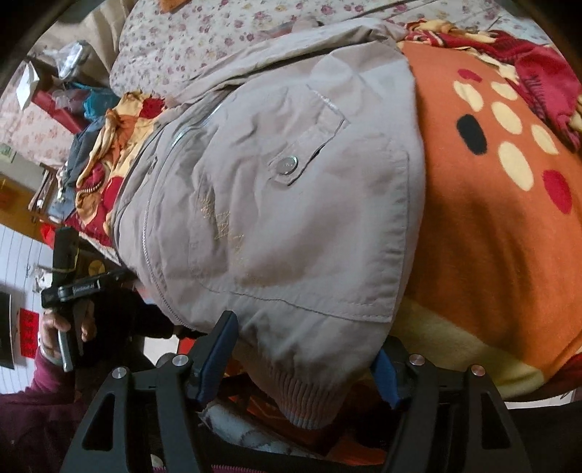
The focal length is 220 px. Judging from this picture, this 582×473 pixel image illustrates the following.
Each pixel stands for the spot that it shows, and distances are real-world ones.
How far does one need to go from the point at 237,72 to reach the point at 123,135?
601mm

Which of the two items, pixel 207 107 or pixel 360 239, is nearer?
pixel 360 239

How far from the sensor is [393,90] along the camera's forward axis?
0.11m

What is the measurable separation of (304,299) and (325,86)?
0.526 ft

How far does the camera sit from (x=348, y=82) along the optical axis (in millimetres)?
128

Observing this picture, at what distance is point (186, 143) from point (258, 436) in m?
0.36

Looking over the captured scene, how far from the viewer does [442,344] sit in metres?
0.10

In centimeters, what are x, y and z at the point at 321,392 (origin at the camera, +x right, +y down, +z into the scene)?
(1.4, 6.8, 9.8)

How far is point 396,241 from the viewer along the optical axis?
89 millimetres

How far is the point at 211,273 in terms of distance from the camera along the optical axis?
15.0 cm

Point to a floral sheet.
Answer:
(204, 40)

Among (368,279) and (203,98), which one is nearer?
(368,279)

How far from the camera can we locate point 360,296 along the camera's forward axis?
0.303 feet

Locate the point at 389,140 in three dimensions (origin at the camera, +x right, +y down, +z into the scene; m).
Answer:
(0.049, -0.060, 0.095)

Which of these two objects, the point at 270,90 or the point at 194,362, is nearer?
the point at 194,362

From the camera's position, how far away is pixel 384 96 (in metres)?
0.11

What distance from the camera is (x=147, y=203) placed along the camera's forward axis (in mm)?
173

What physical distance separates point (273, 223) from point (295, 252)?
0.03m
